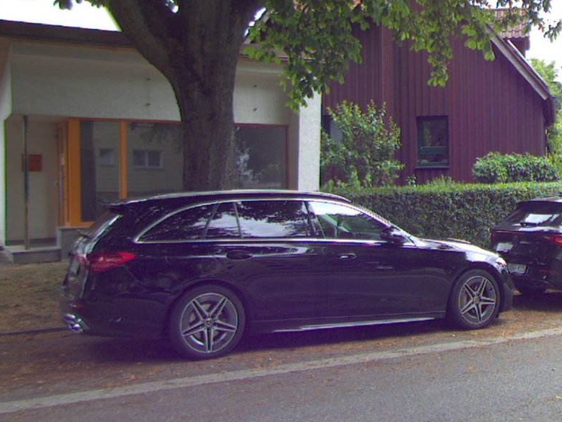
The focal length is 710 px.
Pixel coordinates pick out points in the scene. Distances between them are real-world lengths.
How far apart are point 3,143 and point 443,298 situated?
1057 centimetres

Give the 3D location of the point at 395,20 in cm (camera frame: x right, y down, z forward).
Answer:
(179, -287, 1103)

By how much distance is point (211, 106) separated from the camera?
31.1ft

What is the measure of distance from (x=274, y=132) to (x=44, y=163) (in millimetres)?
4625

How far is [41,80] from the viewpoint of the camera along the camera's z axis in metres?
13.8

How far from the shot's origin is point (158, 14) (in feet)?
32.0

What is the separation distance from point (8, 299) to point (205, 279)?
11.1ft

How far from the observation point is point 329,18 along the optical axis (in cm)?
1071

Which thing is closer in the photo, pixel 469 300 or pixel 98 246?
pixel 98 246

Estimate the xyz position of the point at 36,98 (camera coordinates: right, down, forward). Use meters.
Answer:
(-4.20, -1.93, 13.75)

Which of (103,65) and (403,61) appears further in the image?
(403,61)

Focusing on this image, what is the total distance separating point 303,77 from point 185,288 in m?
5.38

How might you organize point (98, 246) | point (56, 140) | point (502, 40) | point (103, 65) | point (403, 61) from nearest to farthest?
point (98, 246) < point (103, 65) < point (56, 140) < point (502, 40) < point (403, 61)

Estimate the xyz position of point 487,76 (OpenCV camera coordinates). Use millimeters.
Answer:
(5511, -3467, 18390)

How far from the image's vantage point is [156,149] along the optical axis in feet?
64.0

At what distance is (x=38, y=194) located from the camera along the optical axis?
15.4 metres

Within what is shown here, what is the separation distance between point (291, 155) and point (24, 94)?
5032 millimetres

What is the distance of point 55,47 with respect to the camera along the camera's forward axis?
13.4 meters

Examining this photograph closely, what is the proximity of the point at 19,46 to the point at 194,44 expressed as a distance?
508cm

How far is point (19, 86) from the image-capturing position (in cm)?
1364

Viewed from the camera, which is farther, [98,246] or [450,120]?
[450,120]

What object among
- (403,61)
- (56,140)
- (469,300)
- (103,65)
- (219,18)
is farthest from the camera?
(403,61)

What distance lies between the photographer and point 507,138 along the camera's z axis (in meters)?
18.3
